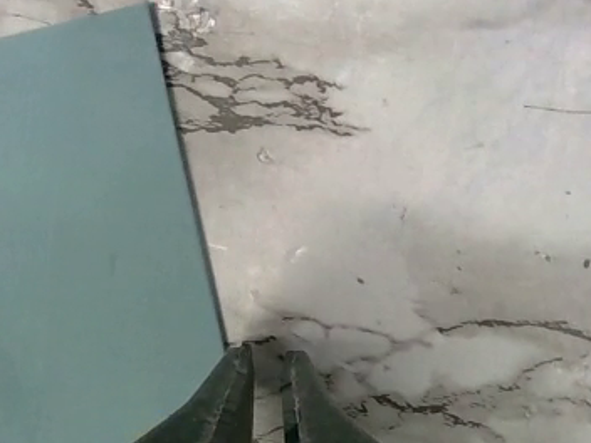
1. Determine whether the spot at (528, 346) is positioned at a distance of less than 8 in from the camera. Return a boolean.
true
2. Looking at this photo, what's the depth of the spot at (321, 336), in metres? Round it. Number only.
0.15
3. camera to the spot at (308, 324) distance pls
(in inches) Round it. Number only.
6
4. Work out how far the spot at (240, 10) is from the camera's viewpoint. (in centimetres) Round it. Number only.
14
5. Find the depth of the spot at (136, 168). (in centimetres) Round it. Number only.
15
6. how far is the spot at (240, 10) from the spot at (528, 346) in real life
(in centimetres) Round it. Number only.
9
